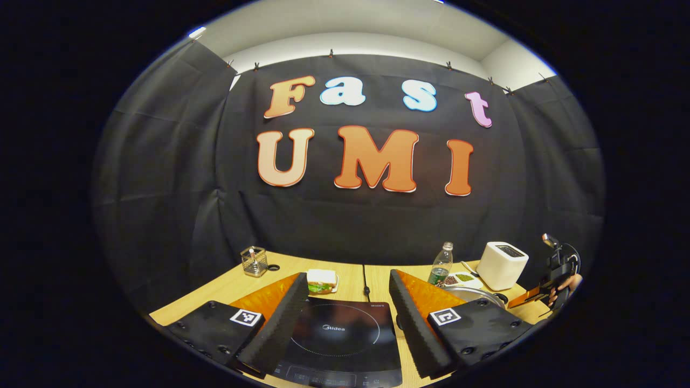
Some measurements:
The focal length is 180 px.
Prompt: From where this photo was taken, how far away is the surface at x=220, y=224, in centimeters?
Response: About 75.6 centimeters

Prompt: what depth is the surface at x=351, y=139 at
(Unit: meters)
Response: About 0.701 meters

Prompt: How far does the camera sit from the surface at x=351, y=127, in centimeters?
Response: About 69.2 centimeters

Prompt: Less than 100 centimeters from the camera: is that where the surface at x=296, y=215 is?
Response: Yep

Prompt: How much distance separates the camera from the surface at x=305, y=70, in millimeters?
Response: About 713 millimeters

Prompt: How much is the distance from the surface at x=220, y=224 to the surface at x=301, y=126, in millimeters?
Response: About 729 millimeters

